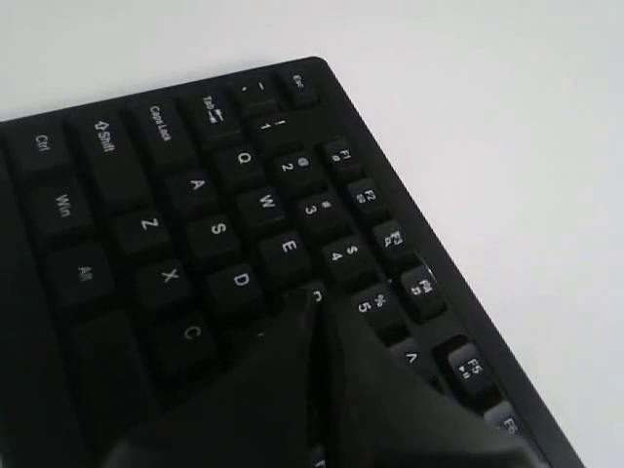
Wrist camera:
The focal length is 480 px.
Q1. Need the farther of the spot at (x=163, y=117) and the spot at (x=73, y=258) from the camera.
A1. The spot at (x=163, y=117)

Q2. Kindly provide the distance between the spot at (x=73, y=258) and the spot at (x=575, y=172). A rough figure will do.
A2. 228mm

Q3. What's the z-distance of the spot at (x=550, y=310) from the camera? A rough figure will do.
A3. 199mm

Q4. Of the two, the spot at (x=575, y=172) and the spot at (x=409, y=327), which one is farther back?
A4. The spot at (x=575, y=172)

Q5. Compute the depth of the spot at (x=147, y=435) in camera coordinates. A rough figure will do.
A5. 55mm

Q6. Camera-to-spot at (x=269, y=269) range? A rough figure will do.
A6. 154mm

